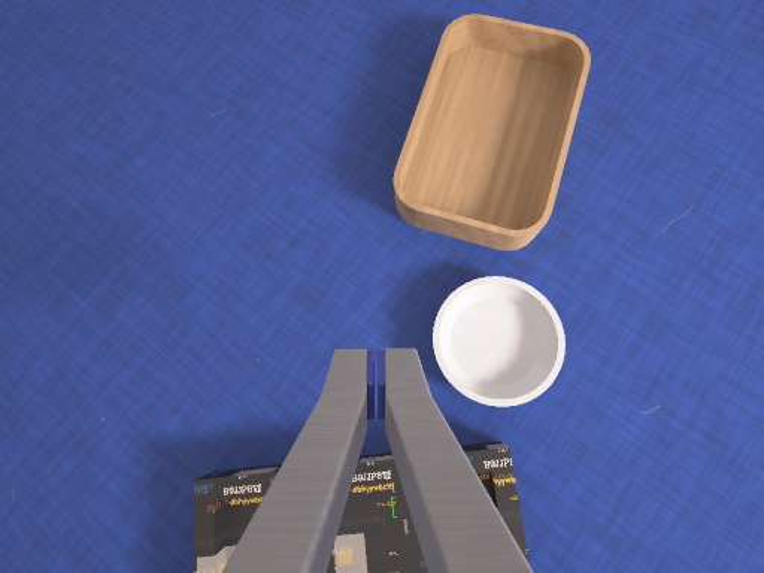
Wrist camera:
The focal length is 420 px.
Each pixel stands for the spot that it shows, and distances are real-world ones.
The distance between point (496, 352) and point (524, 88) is 14.0 cm.
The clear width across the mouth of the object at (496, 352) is 5.1 cm.
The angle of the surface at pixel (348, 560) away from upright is 90°.
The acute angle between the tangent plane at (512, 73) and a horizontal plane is 0°.
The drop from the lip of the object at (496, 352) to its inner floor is 0.9 cm.
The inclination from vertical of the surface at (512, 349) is 90°.
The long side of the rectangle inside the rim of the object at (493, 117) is 10.5 cm.
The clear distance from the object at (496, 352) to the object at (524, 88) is 1.7 cm.
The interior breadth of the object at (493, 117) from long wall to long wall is 6.8 cm.
